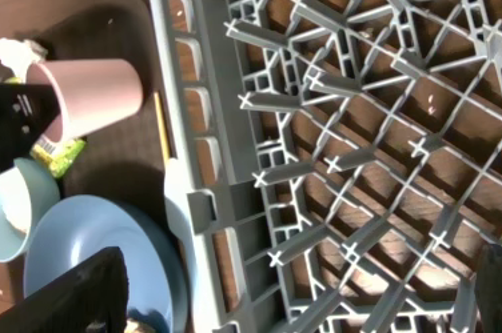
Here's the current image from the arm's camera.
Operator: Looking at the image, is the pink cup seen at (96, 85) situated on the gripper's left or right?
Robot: Left.
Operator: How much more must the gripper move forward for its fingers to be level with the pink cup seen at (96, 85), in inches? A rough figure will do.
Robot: Roughly 12 in.
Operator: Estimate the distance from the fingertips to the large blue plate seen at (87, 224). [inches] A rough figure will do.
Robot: Roughly 17 in.
